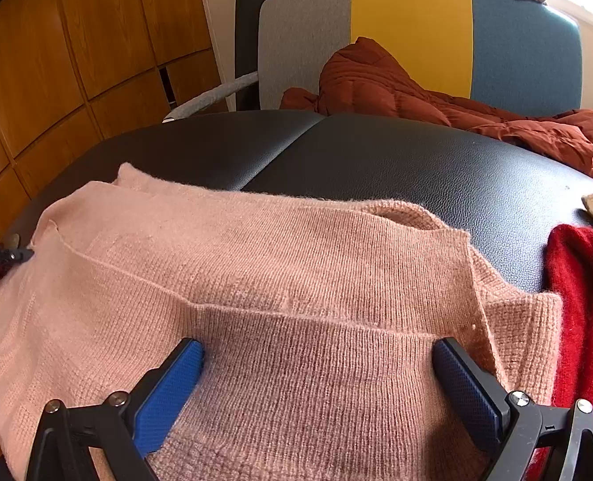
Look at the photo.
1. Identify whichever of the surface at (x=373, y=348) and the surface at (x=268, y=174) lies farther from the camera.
the surface at (x=268, y=174)
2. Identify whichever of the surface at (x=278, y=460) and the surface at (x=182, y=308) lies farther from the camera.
the surface at (x=182, y=308)
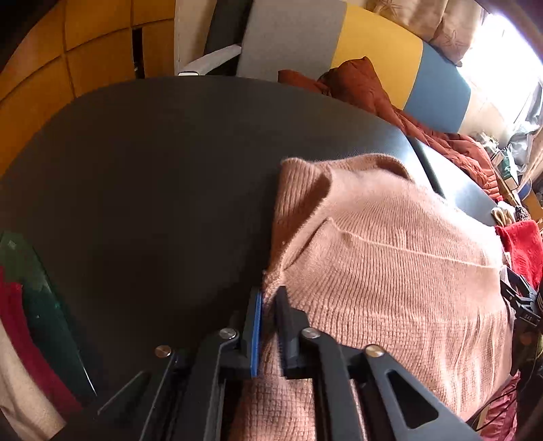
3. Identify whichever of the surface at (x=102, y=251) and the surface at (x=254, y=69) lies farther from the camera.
the surface at (x=254, y=69)
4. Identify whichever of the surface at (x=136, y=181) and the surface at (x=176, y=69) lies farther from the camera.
the surface at (x=176, y=69)
